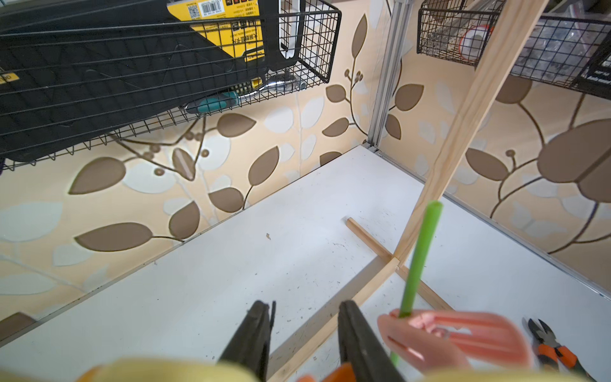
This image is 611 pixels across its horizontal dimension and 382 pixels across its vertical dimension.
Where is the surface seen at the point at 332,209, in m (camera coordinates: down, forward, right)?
(0.046, 0.561, 0.072)

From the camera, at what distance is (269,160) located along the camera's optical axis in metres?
0.560

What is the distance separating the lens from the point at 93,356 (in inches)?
14.37

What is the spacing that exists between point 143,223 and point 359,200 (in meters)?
0.504

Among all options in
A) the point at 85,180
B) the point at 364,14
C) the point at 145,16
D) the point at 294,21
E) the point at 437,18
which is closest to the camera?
the point at 145,16

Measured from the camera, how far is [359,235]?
500 millimetres

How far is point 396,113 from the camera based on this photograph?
69.7 centimetres

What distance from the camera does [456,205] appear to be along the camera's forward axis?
557mm

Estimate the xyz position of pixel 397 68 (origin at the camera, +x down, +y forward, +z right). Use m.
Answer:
(-0.339, 0.630, 0.274)

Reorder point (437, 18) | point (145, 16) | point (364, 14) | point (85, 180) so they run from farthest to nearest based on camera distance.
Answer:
point (364, 14) → point (437, 18) → point (85, 180) → point (145, 16)

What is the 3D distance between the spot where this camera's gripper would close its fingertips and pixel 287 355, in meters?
0.335

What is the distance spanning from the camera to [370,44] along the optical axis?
563 mm

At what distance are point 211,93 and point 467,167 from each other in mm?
656

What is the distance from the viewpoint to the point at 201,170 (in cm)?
45.9

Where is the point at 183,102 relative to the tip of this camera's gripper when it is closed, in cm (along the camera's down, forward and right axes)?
(-13.7, 12.9, -12.8)

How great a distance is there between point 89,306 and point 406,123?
0.898m

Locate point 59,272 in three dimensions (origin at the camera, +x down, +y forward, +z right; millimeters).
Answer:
(141, 395, -456)

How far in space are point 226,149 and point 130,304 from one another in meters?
0.343

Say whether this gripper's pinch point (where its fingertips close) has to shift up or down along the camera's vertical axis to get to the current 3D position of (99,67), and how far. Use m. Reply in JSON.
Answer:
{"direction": "up", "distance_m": 0.143}

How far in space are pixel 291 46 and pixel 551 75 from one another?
14.60 inches

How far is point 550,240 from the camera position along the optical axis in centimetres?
50.2

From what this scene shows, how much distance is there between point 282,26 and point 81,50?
227mm

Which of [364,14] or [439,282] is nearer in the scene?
[439,282]

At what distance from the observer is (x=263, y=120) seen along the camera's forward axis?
48.9cm

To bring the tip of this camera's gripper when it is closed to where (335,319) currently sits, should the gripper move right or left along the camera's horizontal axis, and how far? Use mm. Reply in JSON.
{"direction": "right", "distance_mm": 53}

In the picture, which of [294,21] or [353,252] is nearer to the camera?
[294,21]

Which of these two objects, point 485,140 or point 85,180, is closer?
point 85,180
